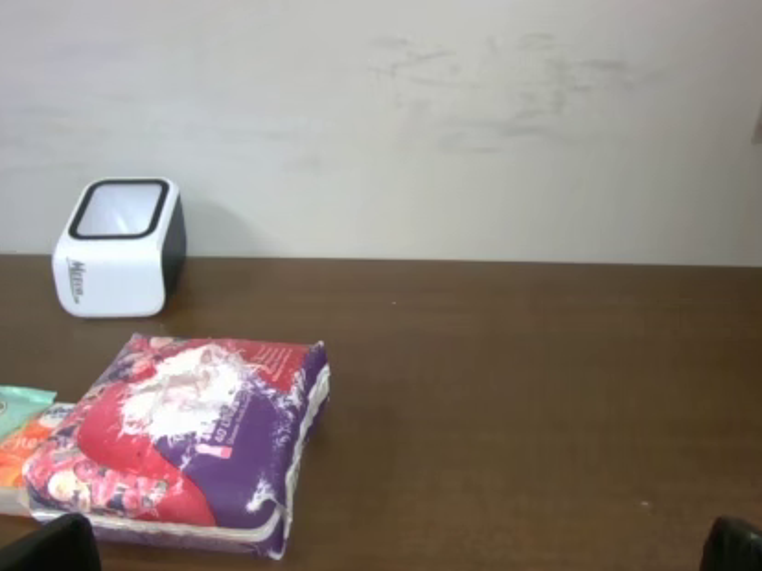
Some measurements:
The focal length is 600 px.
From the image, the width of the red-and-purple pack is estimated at 0.119 m.
